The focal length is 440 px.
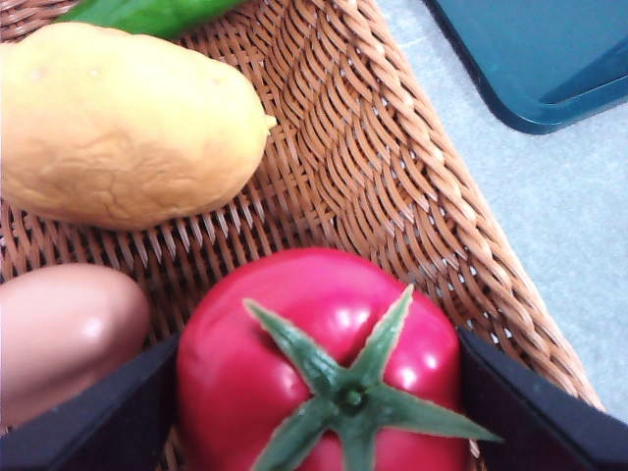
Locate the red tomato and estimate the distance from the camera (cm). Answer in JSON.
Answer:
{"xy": [324, 373], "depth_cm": 8.6}

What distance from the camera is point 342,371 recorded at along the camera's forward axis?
0.086 metres

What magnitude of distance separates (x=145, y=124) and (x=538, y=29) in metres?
0.210

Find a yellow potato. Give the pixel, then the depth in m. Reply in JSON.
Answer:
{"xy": [119, 129], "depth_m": 0.130}

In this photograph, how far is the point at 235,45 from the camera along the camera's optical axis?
0.213 metres

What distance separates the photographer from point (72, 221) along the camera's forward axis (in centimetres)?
14.9

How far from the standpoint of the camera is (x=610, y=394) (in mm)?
187

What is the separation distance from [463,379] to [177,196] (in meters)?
0.100

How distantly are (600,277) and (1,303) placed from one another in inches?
9.05

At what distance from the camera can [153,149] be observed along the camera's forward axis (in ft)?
0.436

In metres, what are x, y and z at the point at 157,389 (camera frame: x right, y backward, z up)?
(-0.037, -0.102, -0.035)

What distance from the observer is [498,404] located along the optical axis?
0.310ft

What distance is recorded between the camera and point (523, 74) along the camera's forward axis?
0.226 meters

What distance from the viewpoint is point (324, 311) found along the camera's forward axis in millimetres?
95

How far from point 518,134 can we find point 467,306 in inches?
4.72

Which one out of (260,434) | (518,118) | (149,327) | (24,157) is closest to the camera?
(260,434)

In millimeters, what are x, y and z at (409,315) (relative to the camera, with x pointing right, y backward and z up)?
(20, -102, -18)

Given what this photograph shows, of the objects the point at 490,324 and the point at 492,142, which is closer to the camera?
the point at 490,324

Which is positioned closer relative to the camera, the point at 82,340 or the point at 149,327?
the point at 82,340
